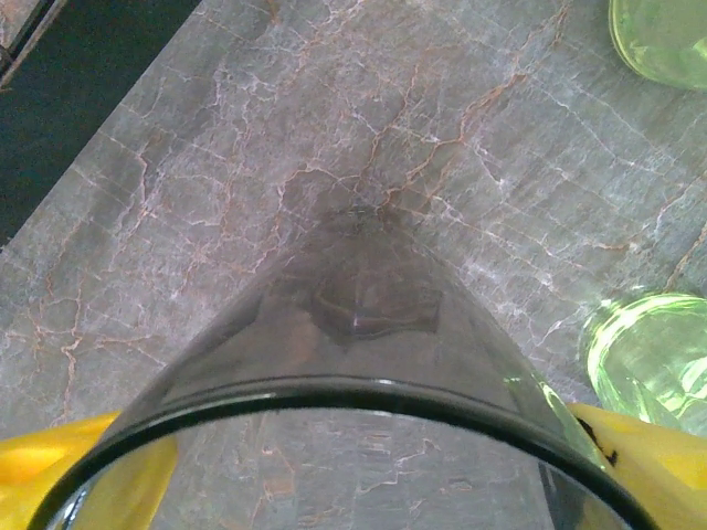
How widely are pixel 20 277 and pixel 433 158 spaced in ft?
0.634

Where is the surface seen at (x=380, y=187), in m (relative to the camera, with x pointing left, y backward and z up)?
(-0.013, -0.173, 0.031)

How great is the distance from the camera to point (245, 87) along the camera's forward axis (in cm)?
16.5

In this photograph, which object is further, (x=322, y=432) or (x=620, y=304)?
(x=322, y=432)

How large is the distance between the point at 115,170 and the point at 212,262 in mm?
54

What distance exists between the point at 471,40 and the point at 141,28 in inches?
4.27

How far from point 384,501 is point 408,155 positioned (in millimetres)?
177

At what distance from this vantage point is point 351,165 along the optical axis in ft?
0.560

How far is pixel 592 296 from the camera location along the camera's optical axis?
0.180 m

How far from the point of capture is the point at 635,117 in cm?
15.7

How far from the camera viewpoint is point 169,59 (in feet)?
0.537

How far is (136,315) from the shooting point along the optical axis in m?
0.200

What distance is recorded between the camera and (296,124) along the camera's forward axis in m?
0.168

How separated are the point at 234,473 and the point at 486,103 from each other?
8.48 inches

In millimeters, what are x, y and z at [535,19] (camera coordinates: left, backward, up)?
(-65, -150, 86)

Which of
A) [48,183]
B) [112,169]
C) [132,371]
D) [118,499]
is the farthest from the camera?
[132,371]

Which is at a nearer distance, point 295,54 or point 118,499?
point 118,499

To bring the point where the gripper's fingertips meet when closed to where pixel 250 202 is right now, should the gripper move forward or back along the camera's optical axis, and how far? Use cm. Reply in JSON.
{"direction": "forward", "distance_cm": 8.5}

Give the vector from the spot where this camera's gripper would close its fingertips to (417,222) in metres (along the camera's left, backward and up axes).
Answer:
(-0.027, -0.082, 0.052)

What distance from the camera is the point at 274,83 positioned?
0.536 feet

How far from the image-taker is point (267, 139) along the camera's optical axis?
170 mm

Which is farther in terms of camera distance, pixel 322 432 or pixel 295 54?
pixel 322 432

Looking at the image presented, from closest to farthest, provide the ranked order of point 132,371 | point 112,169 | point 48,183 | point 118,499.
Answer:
1. point 118,499
2. point 48,183
3. point 112,169
4. point 132,371

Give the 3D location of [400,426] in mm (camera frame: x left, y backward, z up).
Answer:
(-25, -211, -78)

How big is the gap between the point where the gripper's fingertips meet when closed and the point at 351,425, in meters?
0.128

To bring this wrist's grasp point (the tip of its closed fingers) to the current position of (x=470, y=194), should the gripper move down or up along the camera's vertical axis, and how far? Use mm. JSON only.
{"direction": "up", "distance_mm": 63}

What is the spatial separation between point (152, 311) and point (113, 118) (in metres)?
0.085
